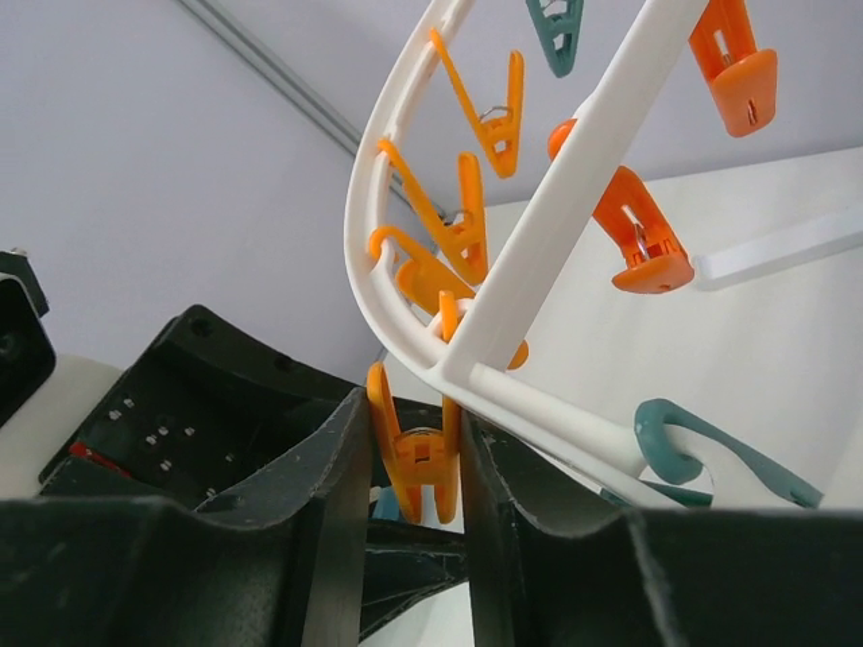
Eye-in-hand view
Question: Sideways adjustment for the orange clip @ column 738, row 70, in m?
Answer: 0.094 m right

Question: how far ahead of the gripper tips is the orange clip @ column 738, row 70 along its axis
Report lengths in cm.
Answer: ~7.6 cm

